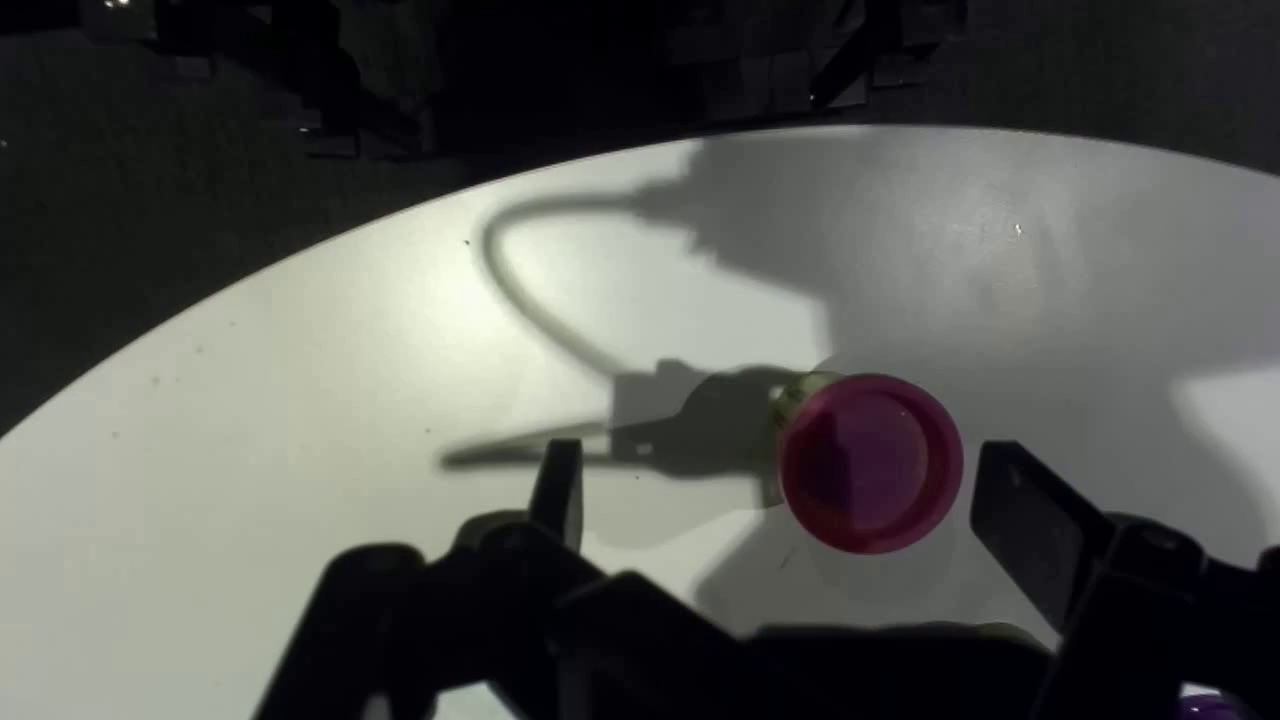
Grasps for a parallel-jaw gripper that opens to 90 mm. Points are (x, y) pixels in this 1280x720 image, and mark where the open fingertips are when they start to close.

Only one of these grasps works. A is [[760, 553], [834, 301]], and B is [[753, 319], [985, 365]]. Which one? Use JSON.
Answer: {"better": "A", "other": "slips"}

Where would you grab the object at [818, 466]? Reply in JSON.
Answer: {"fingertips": [[764, 527], [926, 355]]}

